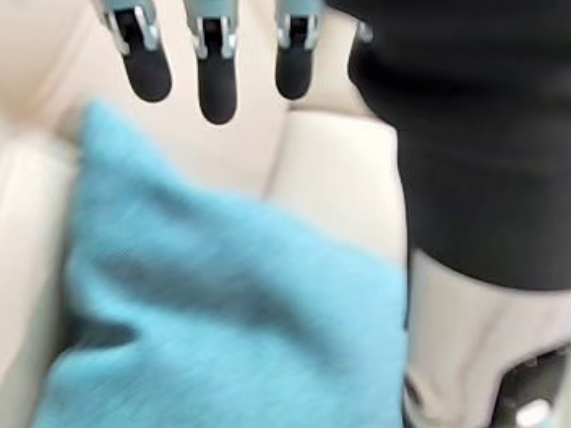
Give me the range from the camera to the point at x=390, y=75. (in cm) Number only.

6.2

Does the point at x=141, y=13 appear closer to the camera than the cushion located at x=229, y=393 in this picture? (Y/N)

Y

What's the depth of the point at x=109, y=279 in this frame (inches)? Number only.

9.6

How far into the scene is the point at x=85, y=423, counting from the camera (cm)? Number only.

22.3

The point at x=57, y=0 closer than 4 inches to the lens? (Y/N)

N

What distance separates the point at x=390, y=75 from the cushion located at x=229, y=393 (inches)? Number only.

8.1

